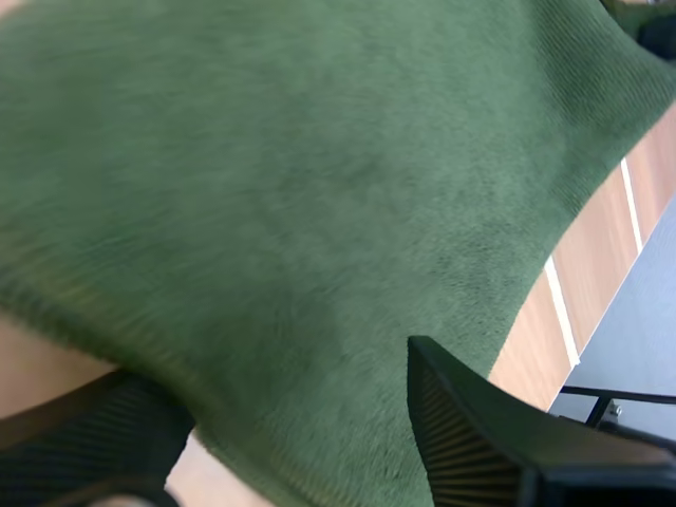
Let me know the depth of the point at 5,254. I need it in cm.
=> About 10.3 cm.
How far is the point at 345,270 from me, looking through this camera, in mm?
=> About 164 mm.
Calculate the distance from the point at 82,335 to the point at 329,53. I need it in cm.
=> About 13.2 cm.
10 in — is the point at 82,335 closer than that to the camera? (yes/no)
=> Yes.
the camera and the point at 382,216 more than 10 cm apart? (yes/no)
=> Yes.
